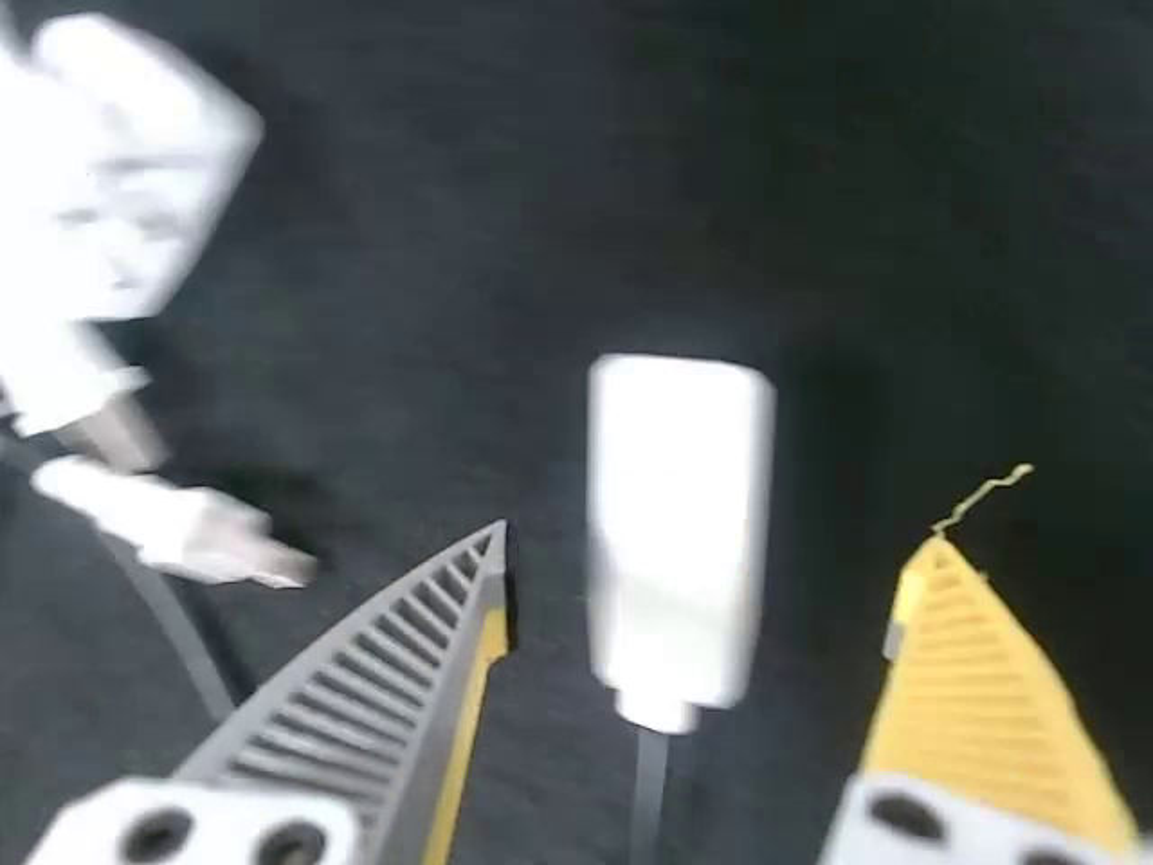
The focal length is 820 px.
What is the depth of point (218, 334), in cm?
16.5
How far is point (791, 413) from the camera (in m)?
0.141
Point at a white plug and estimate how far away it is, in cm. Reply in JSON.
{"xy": [202, 536], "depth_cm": 14.8}
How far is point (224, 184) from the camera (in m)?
0.163
